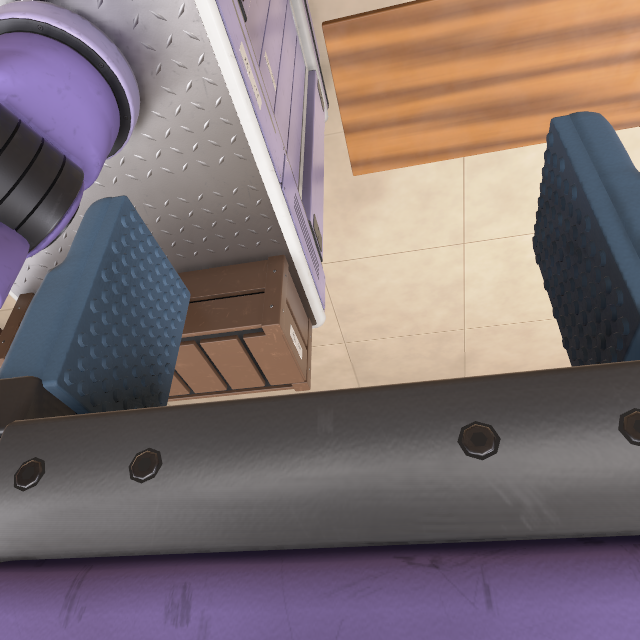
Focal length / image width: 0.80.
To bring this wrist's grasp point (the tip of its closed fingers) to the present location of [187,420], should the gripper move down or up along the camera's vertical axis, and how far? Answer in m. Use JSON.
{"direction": "down", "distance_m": 0.039}

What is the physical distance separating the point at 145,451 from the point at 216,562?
1.8cm

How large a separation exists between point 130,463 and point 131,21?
0.659 m

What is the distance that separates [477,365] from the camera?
2926 millimetres

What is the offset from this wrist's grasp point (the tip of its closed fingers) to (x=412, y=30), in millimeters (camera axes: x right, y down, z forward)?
(104, -316, 482)

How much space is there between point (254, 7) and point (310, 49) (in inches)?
19.95

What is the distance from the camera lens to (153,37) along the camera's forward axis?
60.4cm

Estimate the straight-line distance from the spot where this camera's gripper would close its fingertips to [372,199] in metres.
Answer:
1.924

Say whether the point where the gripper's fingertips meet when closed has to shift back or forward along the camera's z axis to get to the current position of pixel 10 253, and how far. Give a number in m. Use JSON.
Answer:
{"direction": "forward", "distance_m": 0.343}

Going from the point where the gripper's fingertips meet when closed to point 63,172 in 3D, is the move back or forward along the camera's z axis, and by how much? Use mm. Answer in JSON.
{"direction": "forward", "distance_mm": 390}

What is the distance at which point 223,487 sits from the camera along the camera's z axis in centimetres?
6.5

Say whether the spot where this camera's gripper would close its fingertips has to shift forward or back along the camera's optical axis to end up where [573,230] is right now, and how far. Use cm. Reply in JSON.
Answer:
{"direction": "back", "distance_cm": 3.1}

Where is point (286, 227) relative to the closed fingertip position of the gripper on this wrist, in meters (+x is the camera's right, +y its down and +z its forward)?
(-0.059, -0.125, 0.710)

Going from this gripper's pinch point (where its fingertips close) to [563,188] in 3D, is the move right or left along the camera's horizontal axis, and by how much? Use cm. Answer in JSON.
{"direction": "right", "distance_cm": 4.3}

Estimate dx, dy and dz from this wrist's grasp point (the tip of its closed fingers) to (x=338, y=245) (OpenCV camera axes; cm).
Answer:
(7.4, -29.0, 206.1)

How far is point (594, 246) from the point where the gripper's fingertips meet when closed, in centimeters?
6.0

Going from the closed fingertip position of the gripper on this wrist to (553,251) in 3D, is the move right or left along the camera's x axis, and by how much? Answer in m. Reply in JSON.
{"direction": "right", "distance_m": 0.046}

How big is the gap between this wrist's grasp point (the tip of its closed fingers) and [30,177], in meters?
0.469

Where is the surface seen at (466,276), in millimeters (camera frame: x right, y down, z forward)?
(659, -196, 2334)

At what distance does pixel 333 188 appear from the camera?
195.3 centimetres
